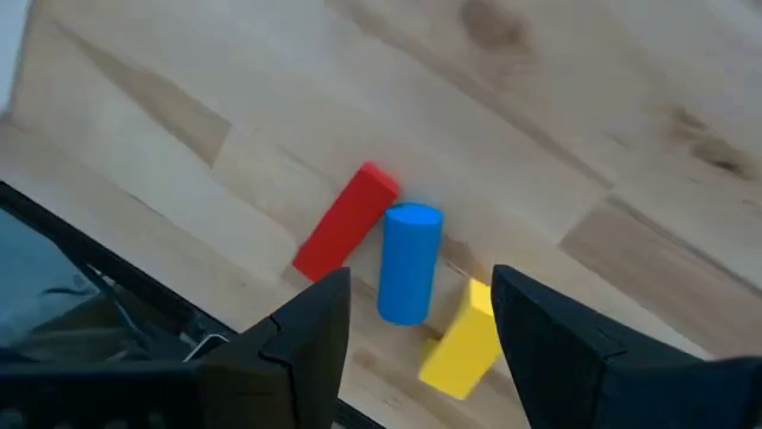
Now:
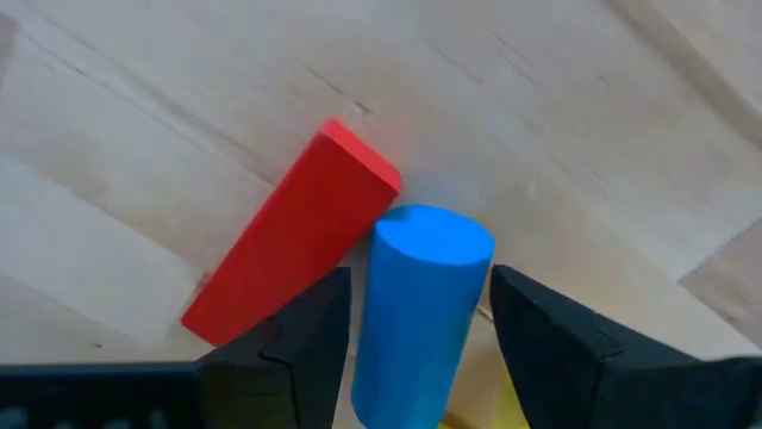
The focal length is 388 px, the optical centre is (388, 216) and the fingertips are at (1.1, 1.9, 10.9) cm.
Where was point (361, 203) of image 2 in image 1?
[380, 201]
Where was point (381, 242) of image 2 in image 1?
[388, 217]
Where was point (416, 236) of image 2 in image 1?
[404, 215]
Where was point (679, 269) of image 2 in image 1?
[554, 237]
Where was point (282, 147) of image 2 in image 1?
[343, 175]
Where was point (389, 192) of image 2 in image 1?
[394, 196]
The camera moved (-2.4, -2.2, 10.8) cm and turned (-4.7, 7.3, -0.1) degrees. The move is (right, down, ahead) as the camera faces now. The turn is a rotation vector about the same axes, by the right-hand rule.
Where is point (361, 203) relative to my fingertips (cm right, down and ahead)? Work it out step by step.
Match in image 1: (380, 201)
Lens distortion: small
Without the rotation = (380, 201) rotated by (4.7, -7.3, 0.1) degrees = (330, 169)
Parallax in y = 169 - 203 = -34 px
Pixels from centre = 169 - 216 = -47 px
Depth = (focal length * move down - pixels from centre * move ahead) / parallax = (388 * (-2.2) - (-47) * 10.8) / (-34) = (-853.6 - (-507.6)) / (-34) = -346 / (-34) = 10.2 cm
Right of the camera = (x - centre x) * depth / focal length = (361 - 388) * 10.2 / 388 = -0.7 cm
Down from the camera = (y - centre y) * depth / focal length = (203 - 216) * 10.2 / 388 = -0.3 cm
From the fingertips = (right, down, depth) - fingertips = (-0.7, -0.3, 10.2) - (1.1, 1.9, 10.9) = (-1.8, -2.2, -0.7) cm
Between the fingers? no
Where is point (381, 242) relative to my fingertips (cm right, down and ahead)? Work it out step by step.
Match in image 1: (388, 217)
Lens distortion: small
Without the rotation = (388, 217) rotated by (4.7, -7.3, 0.1) degrees = (338, 185)
Parallax in y = 185 - 242 = -57 px
Pixels from centre = 185 - 216 = -31 px
Depth = (focal length * move down - pixels from centre * move ahead) / parallax = (388 * (-2.2) - (-31) * 10.8) / (-57) = (-853.6 - (-334.8)) / (-57) = -518.8 / (-57) = 9.1 cm
Right of the camera = (x - centre x) * depth / focal length = (381 - 388) * 9.1 / 388 = -0.2 cm
Down from the camera = (y - centre y) * depth / focal length = (242 - 216) * 9.1 / 388 = 0.6 cm
From the fingertips = (right, down, depth) - fingertips = (-0.2, 0.6, 9.1) - (1.1, 1.9, 10.9) = (-1.3, -1.3, -1.8) cm
Between the fingers? maybe
